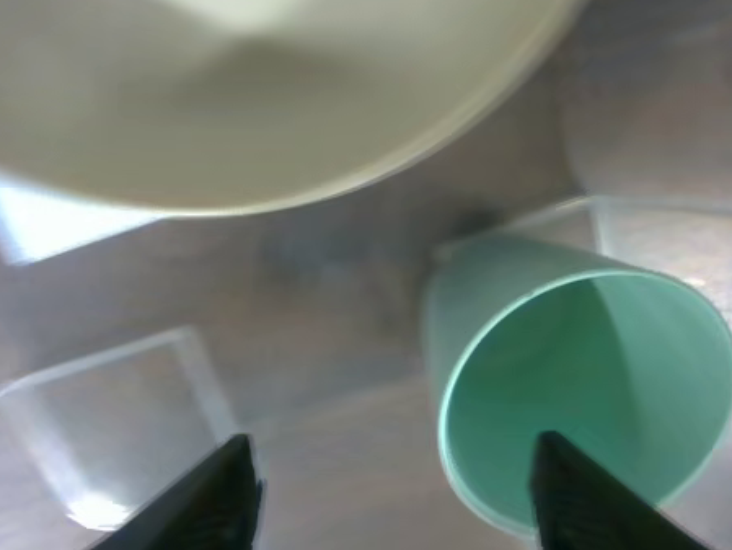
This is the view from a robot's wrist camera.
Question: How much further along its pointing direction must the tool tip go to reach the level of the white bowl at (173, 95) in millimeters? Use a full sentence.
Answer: The gripper's remaining advance to be level with the white bowl is 83 mm.

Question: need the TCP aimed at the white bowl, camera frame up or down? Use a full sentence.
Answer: In the camera picture, the vertical way to aim at the white bowl is up.

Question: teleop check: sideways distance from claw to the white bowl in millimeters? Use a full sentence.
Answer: Centering the tool tip on the white bowl calls for a sideways translation of 63 mm left.

